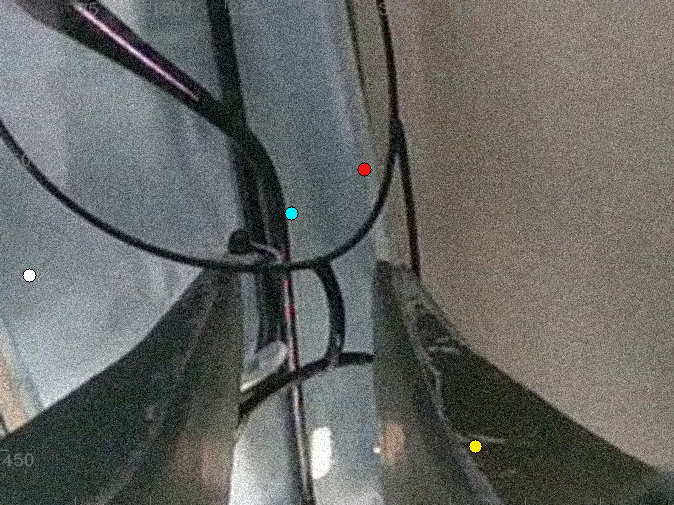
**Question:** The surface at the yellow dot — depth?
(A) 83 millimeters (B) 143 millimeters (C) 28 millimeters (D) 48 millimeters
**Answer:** (A)

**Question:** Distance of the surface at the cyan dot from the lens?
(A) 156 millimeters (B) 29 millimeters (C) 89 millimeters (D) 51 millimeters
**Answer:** (A)

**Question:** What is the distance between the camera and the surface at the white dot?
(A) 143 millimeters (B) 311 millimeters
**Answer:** (A)

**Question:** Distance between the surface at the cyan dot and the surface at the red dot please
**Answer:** 13 millimeters

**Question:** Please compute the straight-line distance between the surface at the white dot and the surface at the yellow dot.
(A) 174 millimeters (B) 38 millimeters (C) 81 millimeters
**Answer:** (C)

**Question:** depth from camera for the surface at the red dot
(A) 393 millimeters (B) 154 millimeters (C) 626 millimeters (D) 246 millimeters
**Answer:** (B)

